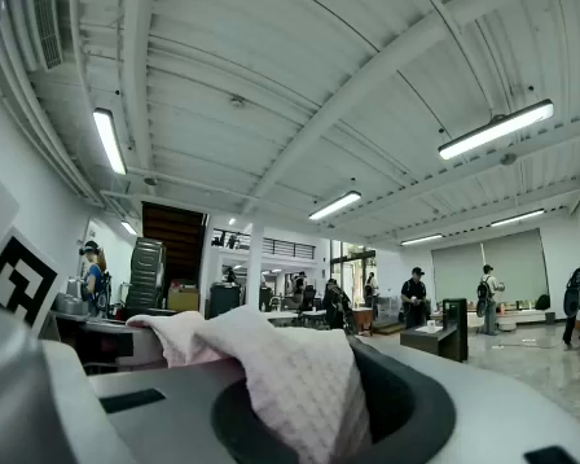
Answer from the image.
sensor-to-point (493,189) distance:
7.3 feet
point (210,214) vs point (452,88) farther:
point (210,214)
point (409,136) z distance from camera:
5.9 feet
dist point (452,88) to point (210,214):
14.6 feet
